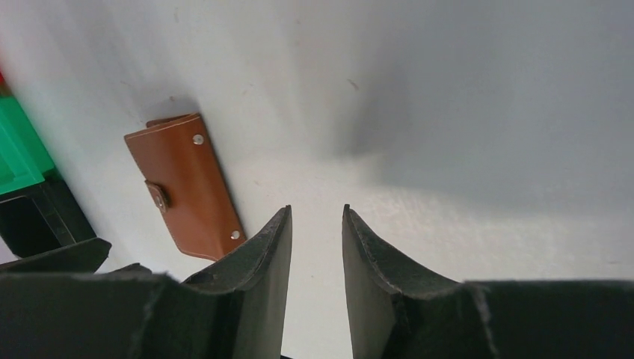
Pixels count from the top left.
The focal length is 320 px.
Query: distance the point at column 217, row 151 and the point at column 164, row 259
A. 8 centimetres
B. 22 centimetres
C. 13 centimetres
D. 5 centimetres
Result: B. 22 centimetres
Query: distance the point at column 72, row 49 and the point at column 161, row 108
A. 19 centimetres
B. 12 centimetres
Result: B. 12 centimetres
Query: distance the point at column 251, row 263 and the point at column 442, row 110
A. 9 centimetres
B. 2 centimetres
C. 5 centimetres
Result: A. 9 centimetres
Query: Estimate the distance from the camera to the point at column 72, row 49.
A. 41 centimetres
B. 28 centimetres
Result: B. 28 centimetres
